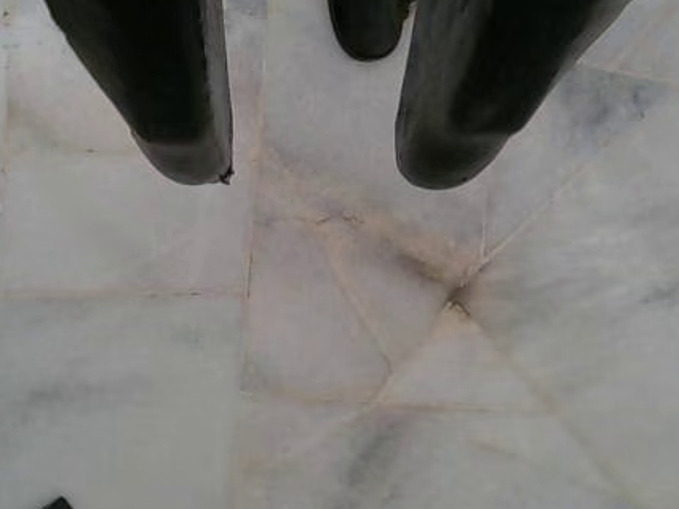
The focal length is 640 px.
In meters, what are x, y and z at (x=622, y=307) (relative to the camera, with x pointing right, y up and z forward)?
(0.285, -0.053, 0.666)

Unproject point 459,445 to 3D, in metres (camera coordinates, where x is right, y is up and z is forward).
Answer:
(0.122, -0.196, 0.668)

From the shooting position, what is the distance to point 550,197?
0.64 m

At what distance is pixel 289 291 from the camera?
2.072 feet

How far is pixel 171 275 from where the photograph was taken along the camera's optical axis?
62.0cm

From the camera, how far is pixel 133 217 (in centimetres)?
61.0

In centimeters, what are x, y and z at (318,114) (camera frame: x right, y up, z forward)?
(-2.0, 13.6, 61.0)

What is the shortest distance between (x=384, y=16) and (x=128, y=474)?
0.52 m

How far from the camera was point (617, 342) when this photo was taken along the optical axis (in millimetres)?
670

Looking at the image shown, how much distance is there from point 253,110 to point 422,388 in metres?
0.33

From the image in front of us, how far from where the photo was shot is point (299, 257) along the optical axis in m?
0.63

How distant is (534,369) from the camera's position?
0.67 meters

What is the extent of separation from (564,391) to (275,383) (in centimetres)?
29.6

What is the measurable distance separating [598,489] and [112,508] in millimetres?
506

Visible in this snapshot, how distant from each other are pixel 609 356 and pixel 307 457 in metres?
0.33

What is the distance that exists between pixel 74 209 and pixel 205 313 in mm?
164

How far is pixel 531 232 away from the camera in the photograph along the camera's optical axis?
0.65m

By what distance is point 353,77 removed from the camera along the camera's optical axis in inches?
23.93
